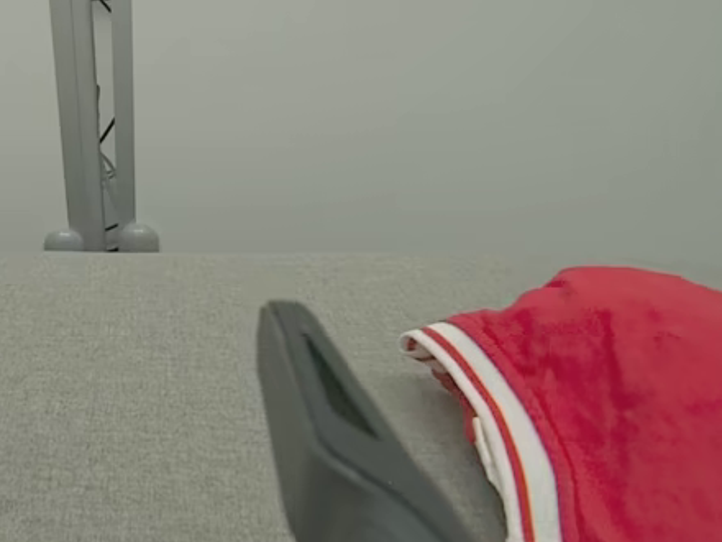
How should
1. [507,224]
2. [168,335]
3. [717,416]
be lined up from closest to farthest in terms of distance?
[717,416], [168,335], [507,224]

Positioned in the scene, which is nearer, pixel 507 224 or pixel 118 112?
pixel 118 112

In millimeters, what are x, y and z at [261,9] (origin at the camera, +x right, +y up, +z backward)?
(-82, 222, -691)

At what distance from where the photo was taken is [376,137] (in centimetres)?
76.8

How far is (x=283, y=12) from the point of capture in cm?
69.6

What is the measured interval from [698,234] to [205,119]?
1.513ft

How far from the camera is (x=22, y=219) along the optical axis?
733 millimetres

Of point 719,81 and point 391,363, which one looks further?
point 719,81

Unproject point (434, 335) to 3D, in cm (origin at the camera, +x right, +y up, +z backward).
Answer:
(2.6, -2.5, -34.7)

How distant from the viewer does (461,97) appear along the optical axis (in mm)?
763

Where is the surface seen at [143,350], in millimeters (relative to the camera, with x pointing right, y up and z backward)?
(-98, -37, -366)

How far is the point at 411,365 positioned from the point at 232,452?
10.5 cm

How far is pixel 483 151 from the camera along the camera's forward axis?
79.3 centimetres

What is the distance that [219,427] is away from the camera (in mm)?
326

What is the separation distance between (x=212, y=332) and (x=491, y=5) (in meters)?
0.45

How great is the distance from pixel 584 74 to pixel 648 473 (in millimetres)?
555

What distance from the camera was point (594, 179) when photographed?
82.6 cm

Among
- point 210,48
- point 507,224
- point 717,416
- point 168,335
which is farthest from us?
point 507,224

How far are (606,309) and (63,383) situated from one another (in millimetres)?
211

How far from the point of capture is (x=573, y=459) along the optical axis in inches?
11.56

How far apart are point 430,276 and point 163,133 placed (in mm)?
350

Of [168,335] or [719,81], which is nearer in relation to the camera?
[168,335]

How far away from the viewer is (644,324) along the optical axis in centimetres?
32.4
